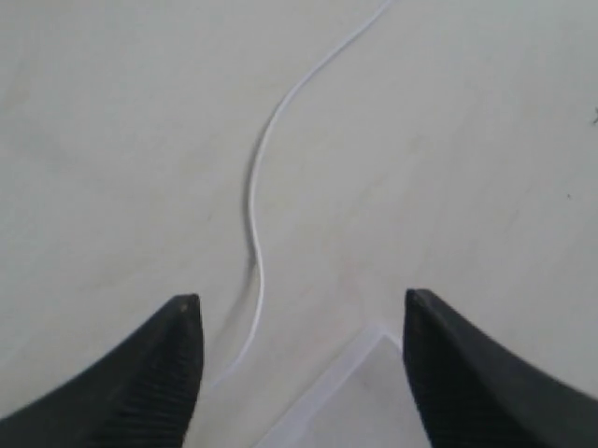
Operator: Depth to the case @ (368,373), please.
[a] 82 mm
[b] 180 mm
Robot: [b] 180 mm
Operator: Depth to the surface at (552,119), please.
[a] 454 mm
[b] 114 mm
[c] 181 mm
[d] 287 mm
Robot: [c] 181 mm
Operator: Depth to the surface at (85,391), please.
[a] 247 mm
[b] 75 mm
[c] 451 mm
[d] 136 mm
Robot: [b] 75 mm
